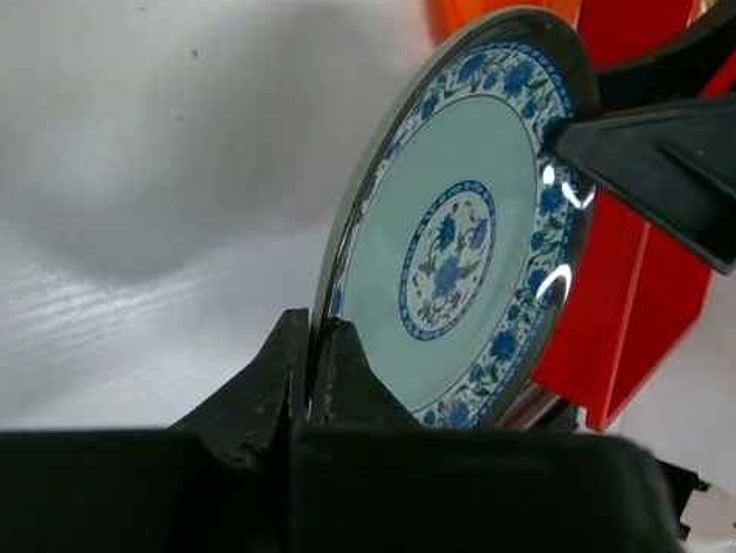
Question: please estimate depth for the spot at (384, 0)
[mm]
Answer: 271

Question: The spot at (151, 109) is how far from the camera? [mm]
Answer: 201

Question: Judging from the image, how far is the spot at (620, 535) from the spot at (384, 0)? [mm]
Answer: 277

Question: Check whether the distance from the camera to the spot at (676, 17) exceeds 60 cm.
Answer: no

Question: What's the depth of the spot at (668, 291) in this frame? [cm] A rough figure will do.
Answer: 67

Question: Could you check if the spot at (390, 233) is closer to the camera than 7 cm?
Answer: no

